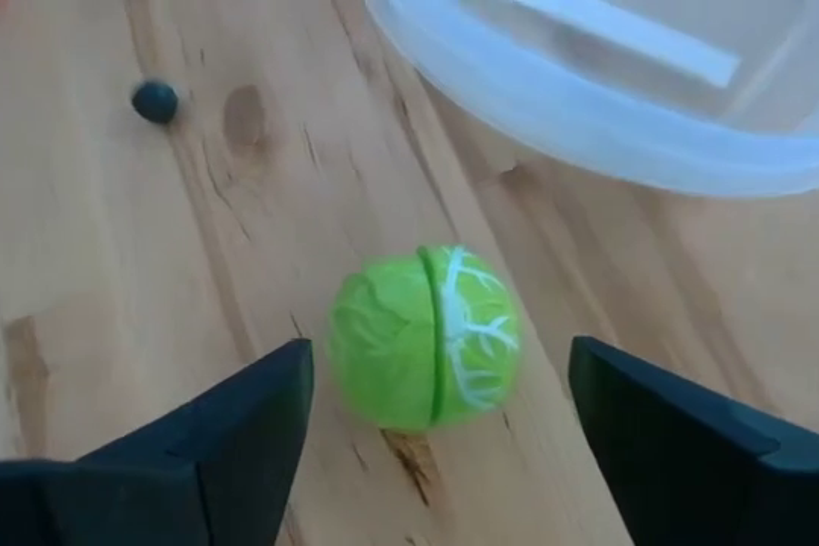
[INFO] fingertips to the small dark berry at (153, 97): 0.146m
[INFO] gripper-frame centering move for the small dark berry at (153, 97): 0.099m left, then 0.053m up
